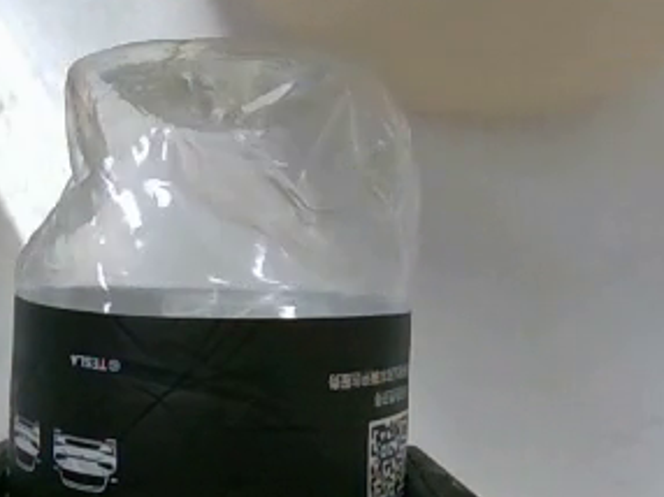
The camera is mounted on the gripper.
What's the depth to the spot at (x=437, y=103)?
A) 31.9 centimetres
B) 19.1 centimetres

A)

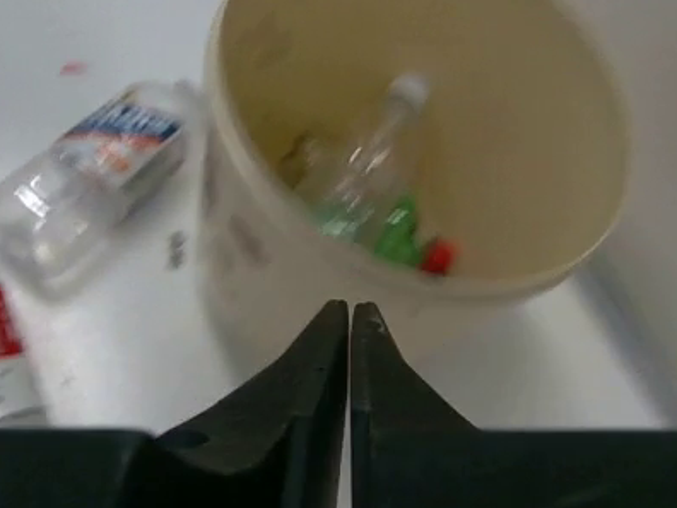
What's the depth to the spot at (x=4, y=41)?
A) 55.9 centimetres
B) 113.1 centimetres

A)

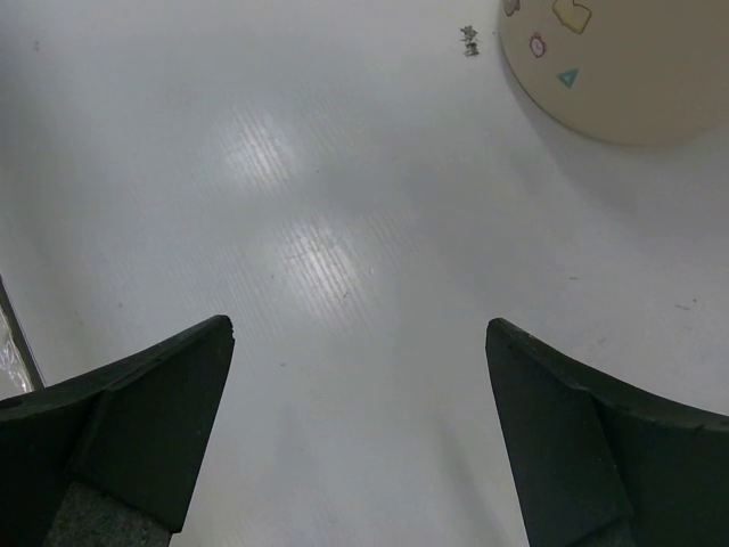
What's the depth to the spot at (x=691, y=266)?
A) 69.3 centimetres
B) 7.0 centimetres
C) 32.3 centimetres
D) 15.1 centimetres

C)

